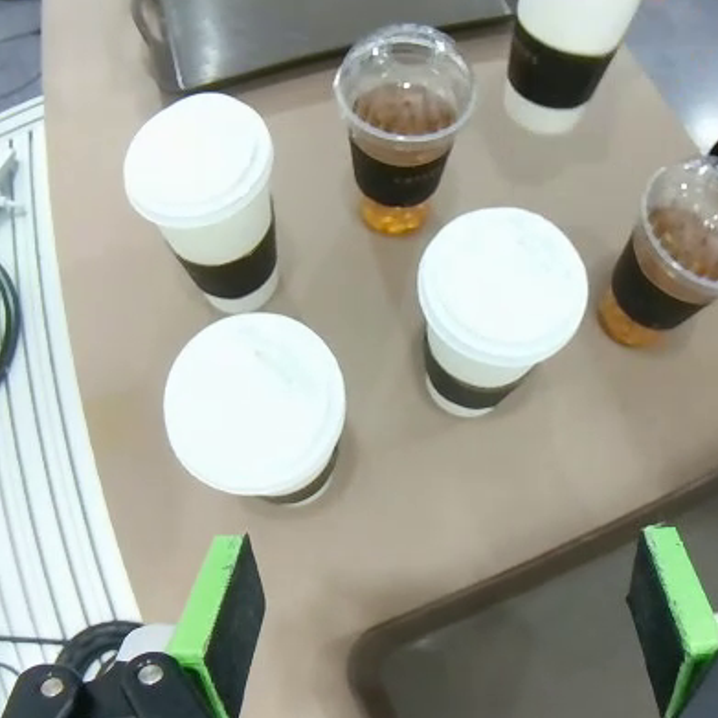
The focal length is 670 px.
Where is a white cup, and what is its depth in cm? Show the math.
Location: (502, 274)
Edge pixels: (424, 317), (587, 302)
Span in pixels = sqrt((587 - 424)**2 + (317 - 302)**2) = 164 px
True span ~ 8.5 cm
Depth = focal length * true span / span in pixels = 670 * 8.5 / 164 = 34.7 cm
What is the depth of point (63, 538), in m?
0.544
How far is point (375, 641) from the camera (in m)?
0.399
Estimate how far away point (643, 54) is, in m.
1.860
